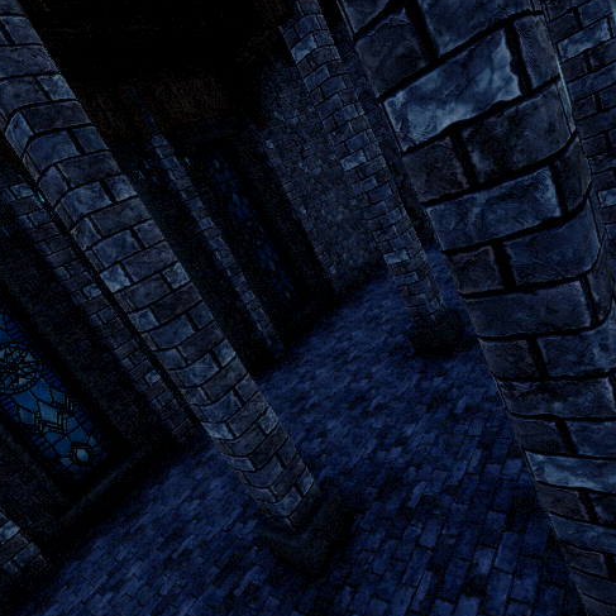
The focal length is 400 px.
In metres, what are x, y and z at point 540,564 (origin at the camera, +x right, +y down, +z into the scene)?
(1.89, 2.08, 3.14)

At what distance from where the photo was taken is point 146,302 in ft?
11.2

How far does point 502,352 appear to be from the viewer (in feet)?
5.31

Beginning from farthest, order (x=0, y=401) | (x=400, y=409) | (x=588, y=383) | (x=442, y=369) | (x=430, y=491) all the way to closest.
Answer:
(x=0, y=401) > (x=442, y=369) > (x=400, y=409) > (x=430, y=491) > (x=588, y=383)

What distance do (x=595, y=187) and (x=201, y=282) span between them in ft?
24.6

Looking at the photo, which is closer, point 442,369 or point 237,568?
point 237,568

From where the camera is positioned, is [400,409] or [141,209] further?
[400,409]

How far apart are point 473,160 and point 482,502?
3.74 metres

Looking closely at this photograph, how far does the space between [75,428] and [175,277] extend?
5577mm

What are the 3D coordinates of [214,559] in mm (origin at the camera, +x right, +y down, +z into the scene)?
(-1141, 3117, 5081)

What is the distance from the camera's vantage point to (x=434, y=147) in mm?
1372

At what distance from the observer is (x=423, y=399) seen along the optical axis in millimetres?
5907

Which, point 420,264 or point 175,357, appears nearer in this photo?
point 175,357

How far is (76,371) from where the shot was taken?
24.4 ft

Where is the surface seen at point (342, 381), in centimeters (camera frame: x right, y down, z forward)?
(67, 139, 767)

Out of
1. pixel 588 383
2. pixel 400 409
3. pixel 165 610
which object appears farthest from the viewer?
pixel 400 409

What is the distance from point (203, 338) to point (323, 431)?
346 centimetres

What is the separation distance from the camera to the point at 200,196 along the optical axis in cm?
976

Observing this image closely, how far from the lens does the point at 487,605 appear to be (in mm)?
3084

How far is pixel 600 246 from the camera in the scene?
1.43 meters

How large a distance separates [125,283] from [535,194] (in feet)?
10.1

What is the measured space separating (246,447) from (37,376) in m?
5.41

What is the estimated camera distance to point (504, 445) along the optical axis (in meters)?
4.39
